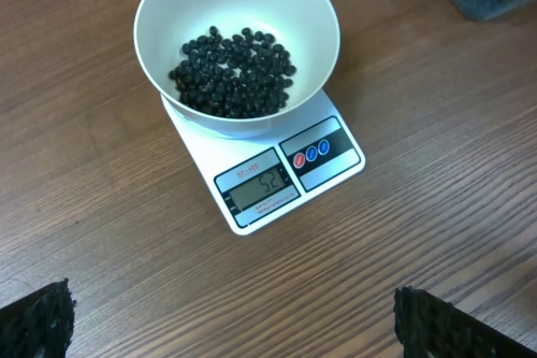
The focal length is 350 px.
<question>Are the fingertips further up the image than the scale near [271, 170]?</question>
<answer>no</answer>
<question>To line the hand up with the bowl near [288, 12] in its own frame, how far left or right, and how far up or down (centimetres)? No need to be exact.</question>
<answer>4 cm right and 7 cm up</answer>
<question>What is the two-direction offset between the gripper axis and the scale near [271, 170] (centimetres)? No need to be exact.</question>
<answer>3 cm right and 7 cm down</answer>
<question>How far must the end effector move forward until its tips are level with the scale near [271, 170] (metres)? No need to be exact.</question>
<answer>~0.23 m</answer>
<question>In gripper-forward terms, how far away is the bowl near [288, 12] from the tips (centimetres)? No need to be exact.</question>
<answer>~30 cm</answer>
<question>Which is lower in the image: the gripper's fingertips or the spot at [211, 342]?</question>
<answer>the spot at [211, 342]</answer>
